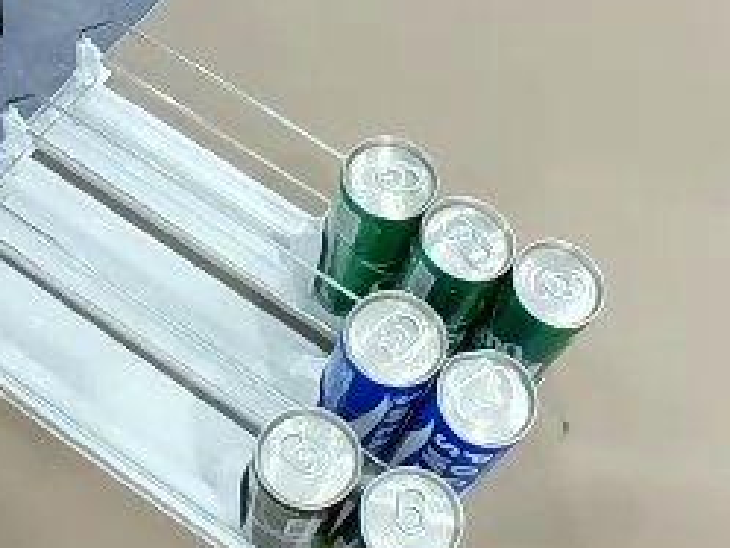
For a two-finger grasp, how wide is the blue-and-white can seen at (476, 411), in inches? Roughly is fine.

That'd be about 2 in.

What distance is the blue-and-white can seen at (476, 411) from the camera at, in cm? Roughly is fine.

It's about 50 cm away.

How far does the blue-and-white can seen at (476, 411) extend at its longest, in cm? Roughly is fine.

7 cm, roughly.

